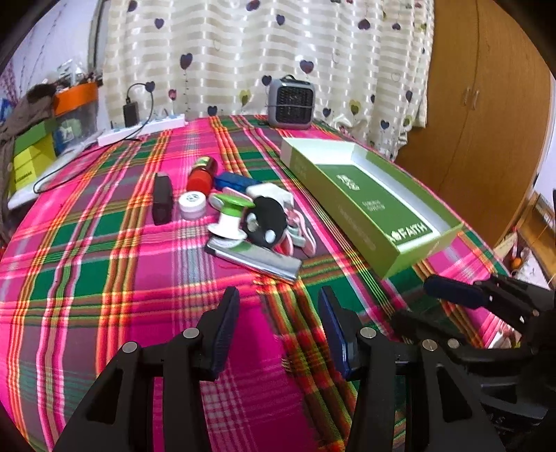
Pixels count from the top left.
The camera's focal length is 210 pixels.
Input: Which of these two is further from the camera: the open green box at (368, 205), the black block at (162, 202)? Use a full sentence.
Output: Between the open green box at (368, 205) and the black block at (162, 202), the one lying at greater depth is the open green box.
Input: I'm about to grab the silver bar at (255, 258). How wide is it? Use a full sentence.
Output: From the image, the width of the silver bar at (255, 258) is estimated at 0.8 inches.
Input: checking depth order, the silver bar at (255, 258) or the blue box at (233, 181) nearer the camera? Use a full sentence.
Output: Between the blue box at (233, 181) and the silver bar at (255, 258), the nearer to the camera turns out to be the silver bar.
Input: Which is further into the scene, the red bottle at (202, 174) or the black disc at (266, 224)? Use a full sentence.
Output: Of the red bottle at (202, 174) and the black disc at (266, 224), the more distant from the viewpoint is the red bottle.
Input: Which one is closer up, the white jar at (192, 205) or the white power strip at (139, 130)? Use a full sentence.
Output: Looking at the white jar at (192, 205) and the white power strip at (139, 130), what sits nearer the lens is the white jar.
